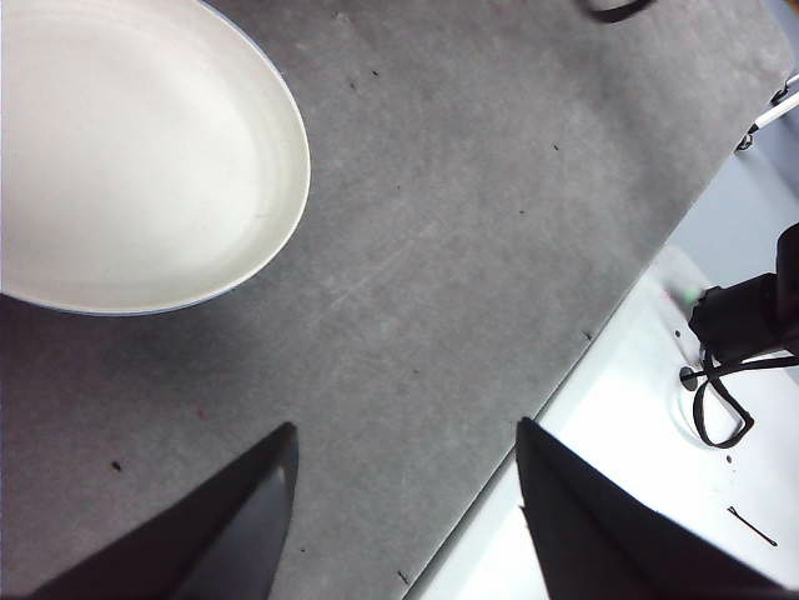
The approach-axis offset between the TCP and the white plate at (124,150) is 208 mm.
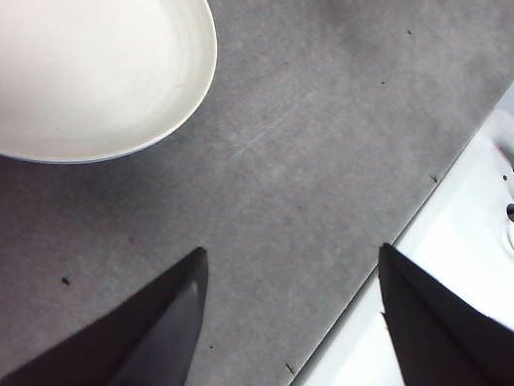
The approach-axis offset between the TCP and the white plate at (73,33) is 207 mm.
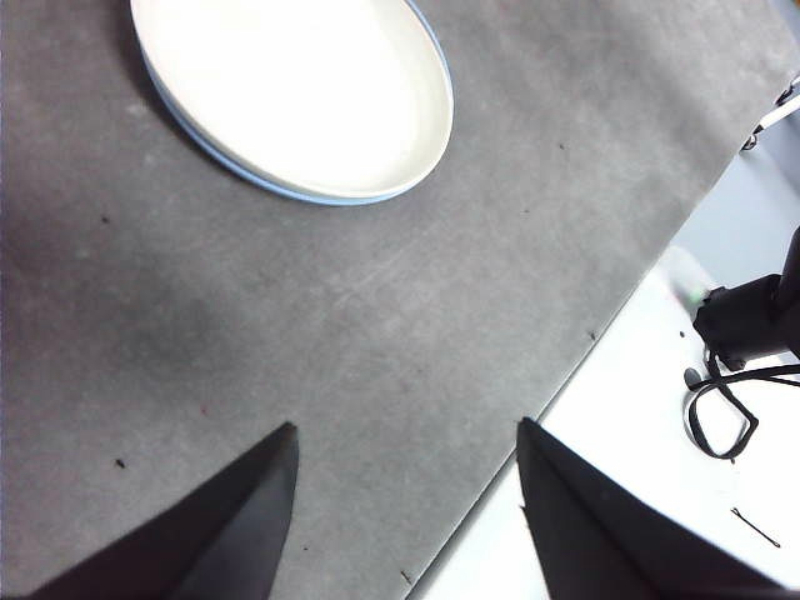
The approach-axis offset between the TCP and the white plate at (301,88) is 289 mm.
